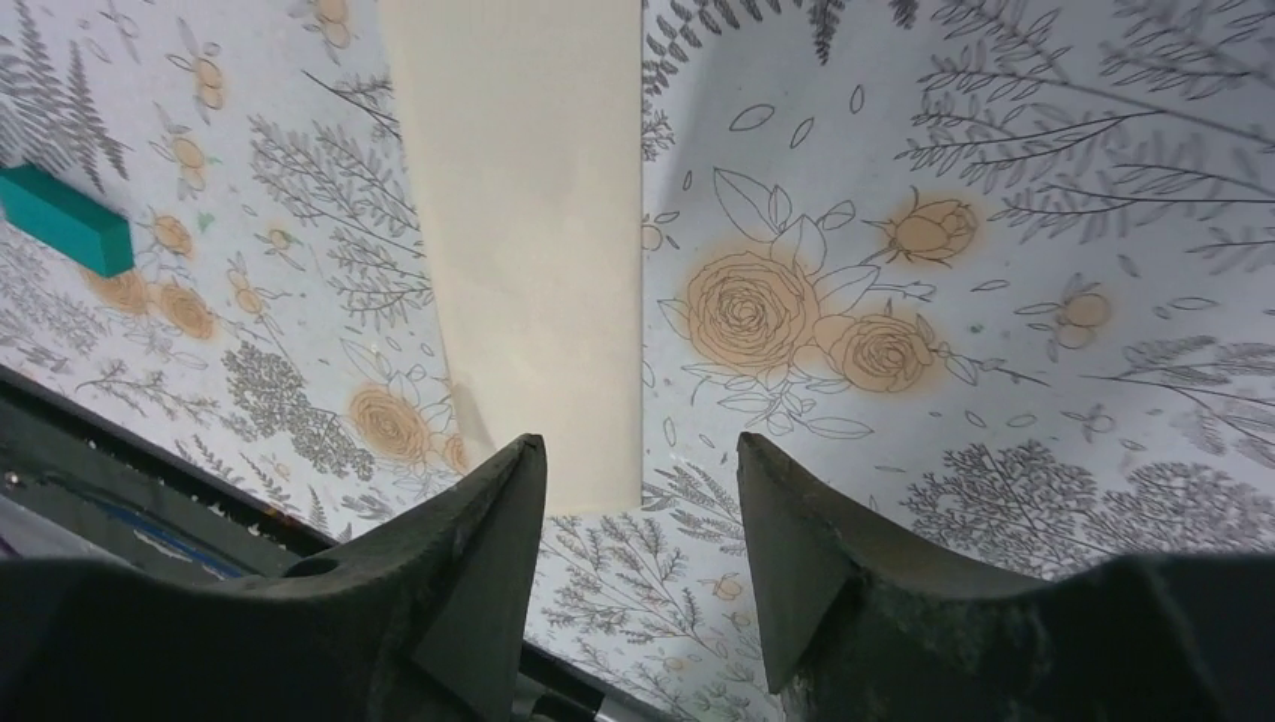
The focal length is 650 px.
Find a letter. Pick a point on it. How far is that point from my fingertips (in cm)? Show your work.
Where the fingertips would meet: at (640, 448), depth ≈ 14.9 cm
Letter: at (517, 226), depth ≈ 18.1 cm
Ahead = object depth - fingertip depth = 18.1 - 14.9 = 3.2 cm
Right of the fingertips ≈ -3.4 cm
Down from the fingertips ≈ -5.8 cm
Total distance = √(ahead² + right² + down²) = √(3.2² + (-3.4)² + (-5.8)²) = 7.4 cm
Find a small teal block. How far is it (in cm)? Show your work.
Location: (65, 221)
Opposite edges: (49, 245), (80, 193)
Apparent size = √((80 - 49)² + (245 - 193)²) = 61 px
Real size ≈ 2.6 cm
Depth = focal length · real size / apparent size = 650 · 2.6 / 61 = 27.7 cm
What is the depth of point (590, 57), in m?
0.158
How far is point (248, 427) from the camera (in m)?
0.321
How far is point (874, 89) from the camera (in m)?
0.157
